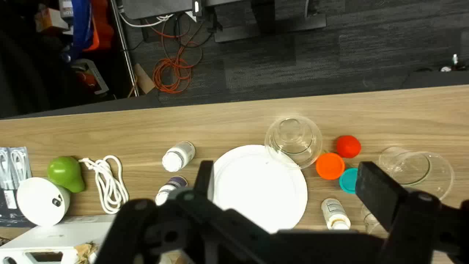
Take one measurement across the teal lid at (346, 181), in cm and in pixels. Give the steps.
Actual size ≈ 4.8 cm
Edge pixels: (346, 192), (348, 168)
Apparent size = √((348 - 346)² + (192 - 168)²) = 24 px
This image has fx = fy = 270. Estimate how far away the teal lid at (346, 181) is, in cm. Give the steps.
Depth = focal length × actual size / apparent size = 270 × 4.8 / 24 = 54.0 cm
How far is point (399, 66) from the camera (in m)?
1.466
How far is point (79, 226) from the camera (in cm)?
61.1
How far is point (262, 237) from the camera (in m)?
0.085
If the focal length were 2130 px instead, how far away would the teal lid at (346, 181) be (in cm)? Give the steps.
Depth = focal length × actual size / apparent size = 2130 × 4.8 / 24 = 426.0 cm
